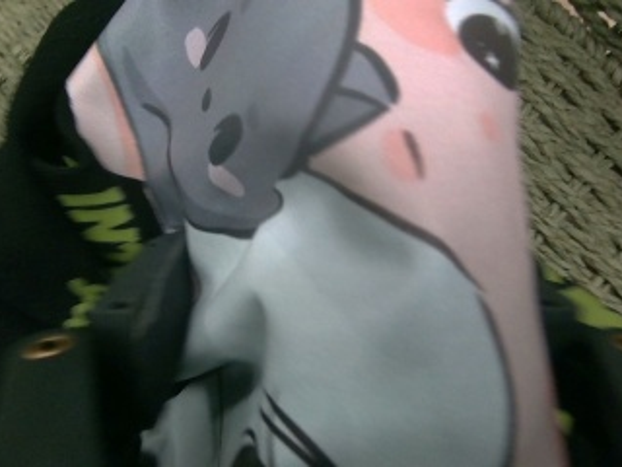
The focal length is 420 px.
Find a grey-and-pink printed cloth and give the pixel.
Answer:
(348, 322)

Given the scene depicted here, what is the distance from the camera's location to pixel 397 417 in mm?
54

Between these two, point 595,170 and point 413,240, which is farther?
point 595,170

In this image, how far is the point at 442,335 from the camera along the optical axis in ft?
0.176

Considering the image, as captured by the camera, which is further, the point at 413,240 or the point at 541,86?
the point at 541,86

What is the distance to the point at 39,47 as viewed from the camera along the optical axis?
4.89 inches

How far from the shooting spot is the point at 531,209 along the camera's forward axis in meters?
0.138

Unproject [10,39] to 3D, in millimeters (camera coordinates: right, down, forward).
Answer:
(-96, -62, 126)

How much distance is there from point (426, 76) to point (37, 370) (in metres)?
0.068

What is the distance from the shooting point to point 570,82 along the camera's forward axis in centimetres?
14.6

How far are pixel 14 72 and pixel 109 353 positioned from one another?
0.110 metres

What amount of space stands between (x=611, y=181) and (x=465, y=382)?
0.400 feet

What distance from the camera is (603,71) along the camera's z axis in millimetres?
148

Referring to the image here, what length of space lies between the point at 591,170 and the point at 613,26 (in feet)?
0.153

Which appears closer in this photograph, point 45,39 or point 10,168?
point 10,168

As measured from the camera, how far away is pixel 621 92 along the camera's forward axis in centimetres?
14.9

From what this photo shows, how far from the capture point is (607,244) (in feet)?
0.457

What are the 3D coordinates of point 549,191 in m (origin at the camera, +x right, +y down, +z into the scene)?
(0.075, -0.013, 0.139)
